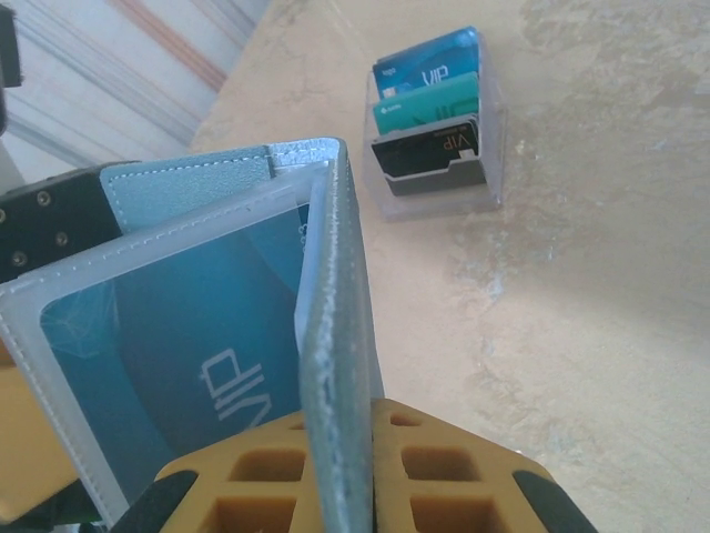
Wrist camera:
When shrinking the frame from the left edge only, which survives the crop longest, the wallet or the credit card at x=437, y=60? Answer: the credit card
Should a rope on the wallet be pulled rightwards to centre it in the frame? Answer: yes
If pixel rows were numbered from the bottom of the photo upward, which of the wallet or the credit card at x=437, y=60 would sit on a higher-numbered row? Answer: the credit card
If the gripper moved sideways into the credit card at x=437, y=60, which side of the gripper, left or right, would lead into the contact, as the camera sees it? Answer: right
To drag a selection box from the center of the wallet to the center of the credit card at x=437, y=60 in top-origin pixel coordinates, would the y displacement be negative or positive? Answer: negative
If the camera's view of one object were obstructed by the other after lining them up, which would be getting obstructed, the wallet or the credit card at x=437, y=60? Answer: the credit card
